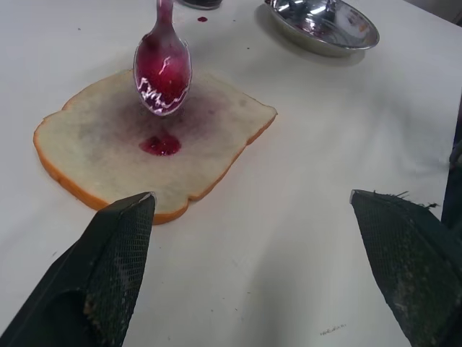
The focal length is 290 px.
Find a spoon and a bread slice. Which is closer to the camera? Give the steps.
Spoon: pixel (162, 71), depth ≈ 13.7 cm
Bread slice: pixel (87, 142), depth ≈ 15.8 cm
Comparison: 13.7 < 15.8
Closer to the camera: spoon
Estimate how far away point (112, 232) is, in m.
0.068
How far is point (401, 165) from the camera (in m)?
0.231
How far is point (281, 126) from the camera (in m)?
0.222
